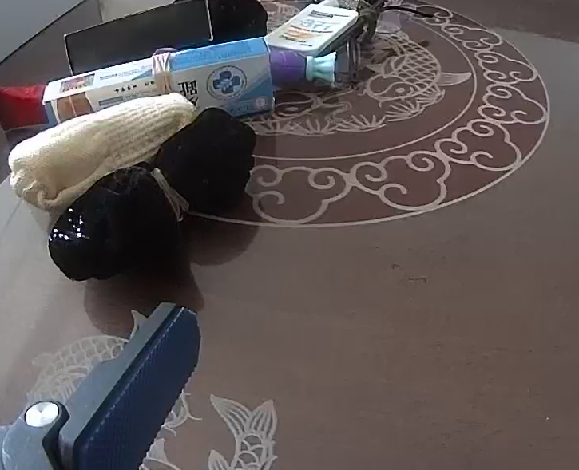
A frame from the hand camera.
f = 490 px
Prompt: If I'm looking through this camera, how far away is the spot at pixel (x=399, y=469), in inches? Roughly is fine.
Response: 6 in or so.

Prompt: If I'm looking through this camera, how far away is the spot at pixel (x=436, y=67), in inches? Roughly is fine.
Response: 13 in.

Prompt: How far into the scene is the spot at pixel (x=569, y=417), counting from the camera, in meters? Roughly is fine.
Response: I'd say 0.16 m.

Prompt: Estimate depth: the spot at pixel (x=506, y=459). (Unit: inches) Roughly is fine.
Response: Looks like 6 in.

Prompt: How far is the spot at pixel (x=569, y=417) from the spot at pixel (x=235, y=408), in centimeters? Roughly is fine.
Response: My estimate is 13 cm.

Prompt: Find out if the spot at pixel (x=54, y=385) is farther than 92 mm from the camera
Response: Yes.

